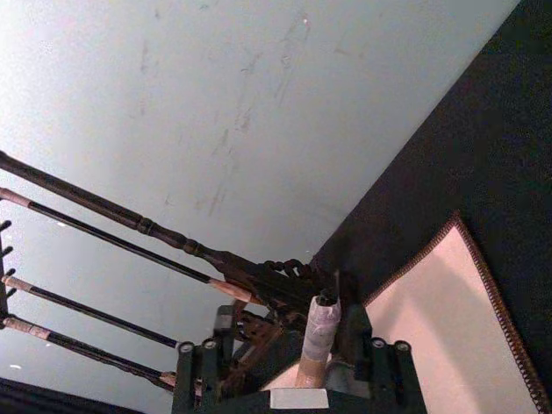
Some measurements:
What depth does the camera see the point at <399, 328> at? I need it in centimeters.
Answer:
25.1 cm
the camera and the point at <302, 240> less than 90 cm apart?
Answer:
yes
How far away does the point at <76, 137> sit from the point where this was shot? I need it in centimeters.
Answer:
42.4 cm
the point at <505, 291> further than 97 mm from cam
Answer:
yes
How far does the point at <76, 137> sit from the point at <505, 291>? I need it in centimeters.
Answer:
46.1 cm
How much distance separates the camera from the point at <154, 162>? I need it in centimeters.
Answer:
43.6 cm
